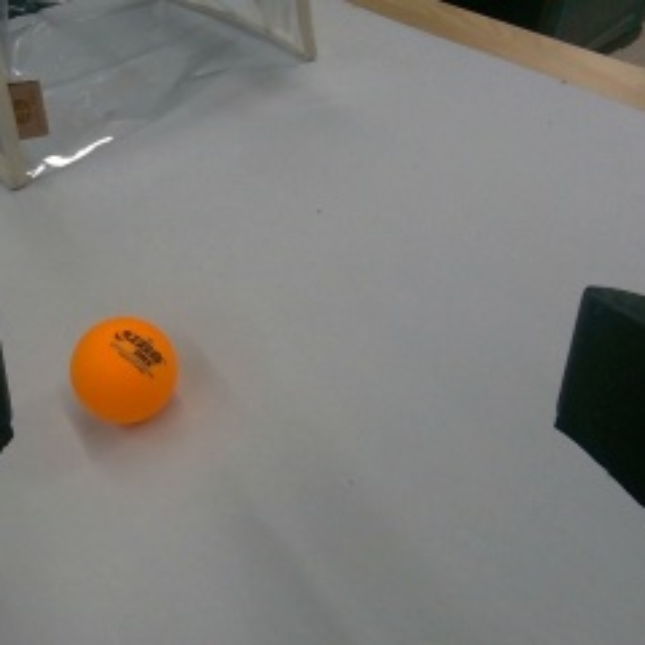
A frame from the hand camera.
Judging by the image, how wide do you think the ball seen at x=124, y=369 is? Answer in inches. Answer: 1.5
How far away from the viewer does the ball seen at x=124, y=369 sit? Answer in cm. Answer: 20.4
